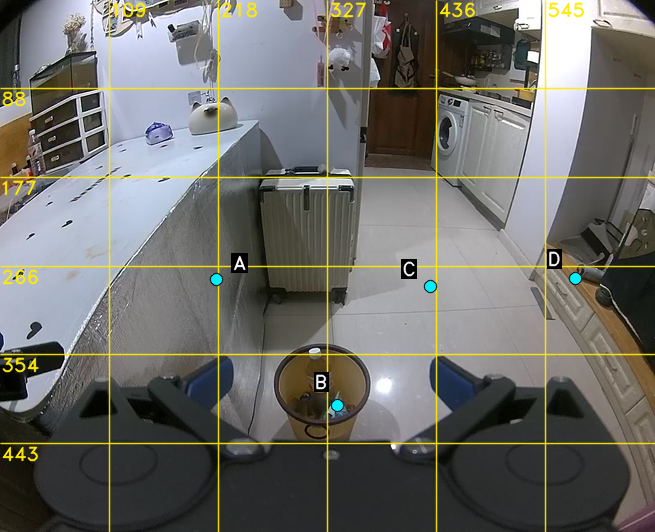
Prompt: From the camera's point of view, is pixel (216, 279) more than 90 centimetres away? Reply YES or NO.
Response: NO

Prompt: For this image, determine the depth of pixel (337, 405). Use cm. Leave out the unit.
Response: 83.2

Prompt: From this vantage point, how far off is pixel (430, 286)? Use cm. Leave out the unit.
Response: 148.0

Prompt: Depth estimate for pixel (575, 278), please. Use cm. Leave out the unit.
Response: 115.7

